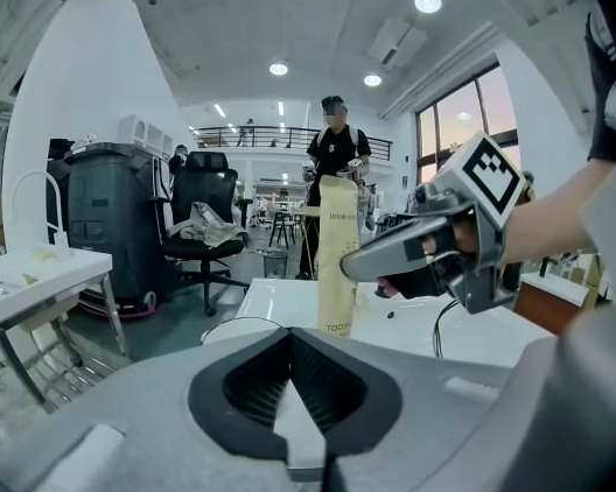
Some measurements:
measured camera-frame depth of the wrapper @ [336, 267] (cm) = 18
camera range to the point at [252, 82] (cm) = 419
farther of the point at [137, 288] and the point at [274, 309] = point at [137, 288]
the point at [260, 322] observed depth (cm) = 28
